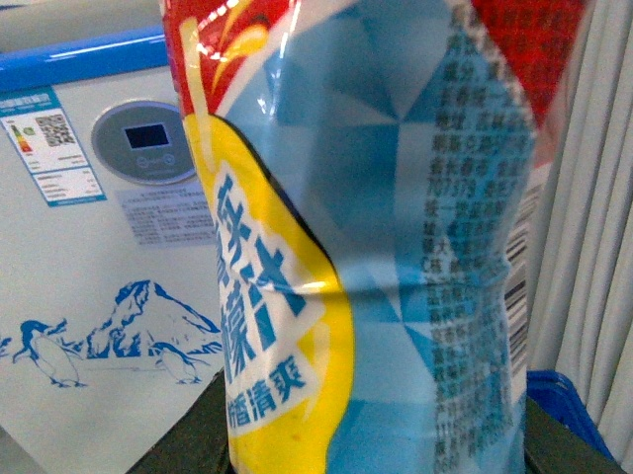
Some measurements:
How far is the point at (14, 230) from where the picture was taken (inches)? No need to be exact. 15 inches
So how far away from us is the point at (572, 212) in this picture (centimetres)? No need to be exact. 51 centimetres
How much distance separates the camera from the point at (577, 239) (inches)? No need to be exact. 20 inches
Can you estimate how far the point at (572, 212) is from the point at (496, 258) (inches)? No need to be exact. 22 inches
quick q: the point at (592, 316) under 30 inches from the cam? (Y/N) Y
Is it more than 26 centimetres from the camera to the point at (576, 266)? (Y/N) Y
